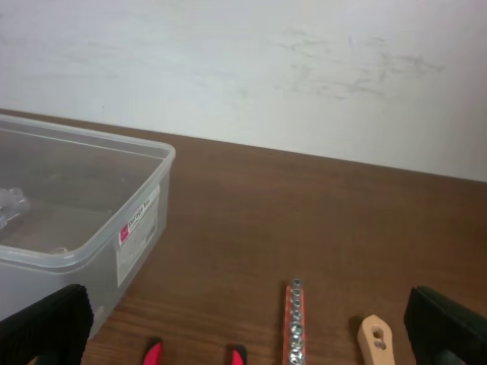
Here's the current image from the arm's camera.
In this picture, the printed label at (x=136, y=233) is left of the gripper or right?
Left, that's it.
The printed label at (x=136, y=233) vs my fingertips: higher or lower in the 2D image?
The printed label at (x=136, y=233) is higher in the 2D image.
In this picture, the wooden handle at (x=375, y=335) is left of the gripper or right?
Right, that's it.
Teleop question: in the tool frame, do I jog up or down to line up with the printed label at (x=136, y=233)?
Move the gripper down.
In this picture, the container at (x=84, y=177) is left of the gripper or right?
Left, that's it.
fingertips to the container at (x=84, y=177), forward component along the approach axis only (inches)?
The container at (x=84, y=177) is 10.8 in ahead.
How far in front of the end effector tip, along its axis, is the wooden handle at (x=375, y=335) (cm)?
The wooden handle at (x=375, y=335): 13.1 cm.
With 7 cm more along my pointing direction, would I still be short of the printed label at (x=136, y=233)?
Yes
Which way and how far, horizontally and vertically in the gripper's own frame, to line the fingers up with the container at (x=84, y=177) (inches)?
It's 7.5 in to the left and 3.3 in down in the gripper's frame.
